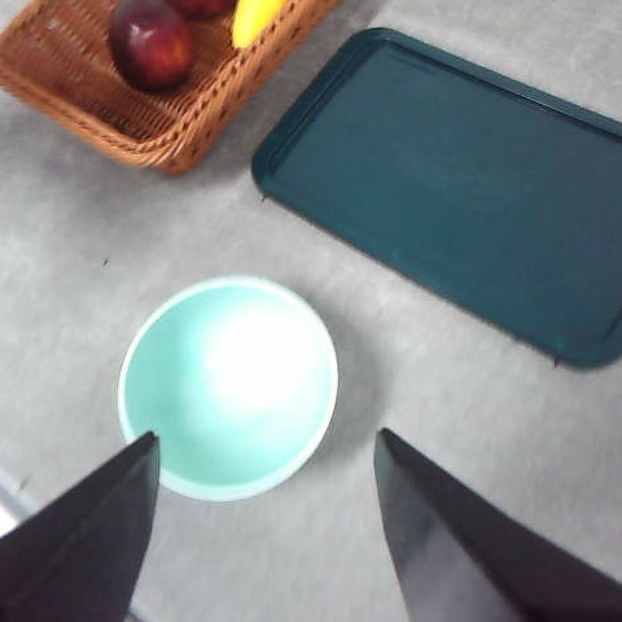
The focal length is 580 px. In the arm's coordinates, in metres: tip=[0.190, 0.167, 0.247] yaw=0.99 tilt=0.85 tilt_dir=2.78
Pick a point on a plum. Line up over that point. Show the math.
Plum: at (152, 43)
Spot straight below the gripper: (360, 539)
Gap right in the image ~ -0.119 m
Gap up in the image ~ 0.326 m
Image right, in the arm's axes = (cos(yaw), sin(yaw)) = (cos(0.99), sin(0.99)) = (0.549, 0.836)
Image up, in the arm's axes = (-sin(yaw), cos(yaw)) = (-0.836, 0.549)
Move = gap right * image right + gap up * image up = -0.119 * (0.549, 0.836) + 0.326 * (-0.836, 0.549) = (-0.338, 0.079) m
Goal = tip + move = (0.190, 0.167) + (-0.338, 0.079) = (-0.148, 0.246) m
Distance to move = sqrt((-0.338)**2 + 0.079**2) = 0.347 m
Already lined up (within 0.02 m)? 0.347 >= 0.02, so no
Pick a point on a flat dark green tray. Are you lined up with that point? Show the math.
Flat dark green tray: at (474, 188)
Spot straight below the gripper: (360, 539)
Gap right in the image ~ 0.089 m
Gap up in the image ~ 0.212 m
Image right, in the arm's axes = (cos(yaw), sin(yaw)) = (cos(0.99), sin(0.99)) = (0.549, 0.836)
Image up, in the arm's axes = (-sin(yaw), cos(yaw)) = (-0.836, 0.549)
Move = gap right * image right + gap up * image up = 0.089 * (0.549, 0.836) + 0.212 * (-0.836, 0.549) = (-0.128, 0.191) m
Goal = tip + move = (0.190, 0.167) + (-0.128, 0.191) = (0.062, 0.358) m
Distance to move = sqrt((-0.128)**2 + 0.191**2) = 0.230 m
Lined up (within 0.02 m)? 0.230 >= 0.02, so no
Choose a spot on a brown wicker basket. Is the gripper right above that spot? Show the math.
Brown wicker basket: at (74, 84)
Spot straight below the gripper: (360, 539)
Gap right in the image ~ -0.205 m
Gap up in the image ~ 0.345 m
Image right, in the arm's axes = (cos(yaw), sin(yaw)) = (cos(0.99), sin(0.99)) = (0.549, 0.836)
Image up, in the arm's axes = (-sin(yaw), cos(yaw)) = (-0.836, 0.549)
Move = gap right * image right + gap up * image up = -0.205 * (0.549, 0.836) + 0.345 * (-0.836, 0.549) = (-0.401, 0.018) m
Goal = tip + move = (0.190, 0.167) + (-0.401, 0.018) = (-0.211, 0.185) m
Distance to move = sqrt((-0.401)**2 + 0.018**2) = 0.401 m
Lined up (within 0.02 m)? 0.401 >= 0.02, so no
